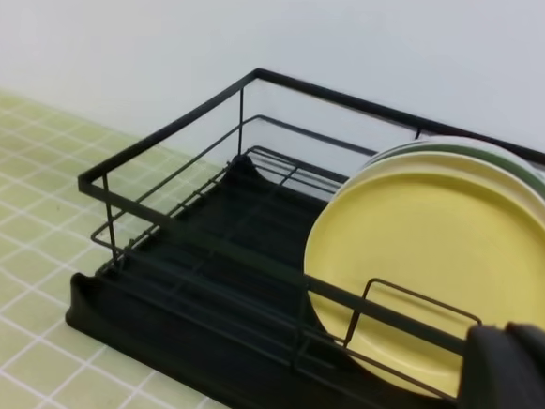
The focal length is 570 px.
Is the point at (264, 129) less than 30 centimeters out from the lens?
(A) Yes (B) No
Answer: B
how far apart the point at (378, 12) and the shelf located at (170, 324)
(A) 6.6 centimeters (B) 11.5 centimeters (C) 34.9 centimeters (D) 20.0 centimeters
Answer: C
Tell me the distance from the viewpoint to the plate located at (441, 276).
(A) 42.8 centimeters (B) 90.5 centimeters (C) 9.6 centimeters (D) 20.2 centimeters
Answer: A
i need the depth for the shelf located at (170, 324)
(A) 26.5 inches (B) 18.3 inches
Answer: B
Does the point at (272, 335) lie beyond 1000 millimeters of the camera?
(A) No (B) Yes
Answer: A
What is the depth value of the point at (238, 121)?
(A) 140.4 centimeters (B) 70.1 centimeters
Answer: B
